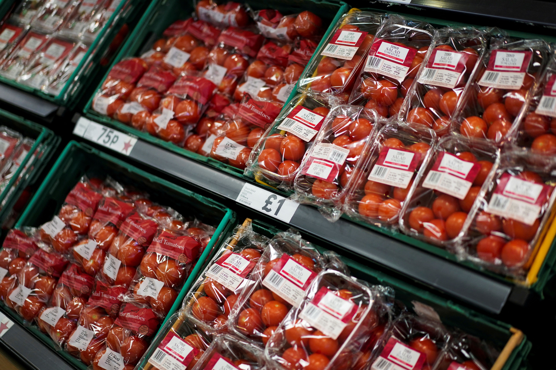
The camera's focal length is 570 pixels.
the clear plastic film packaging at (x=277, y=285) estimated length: 168 mm
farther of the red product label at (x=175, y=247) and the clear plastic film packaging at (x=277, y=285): the red product label
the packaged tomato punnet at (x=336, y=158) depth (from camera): 837 mm
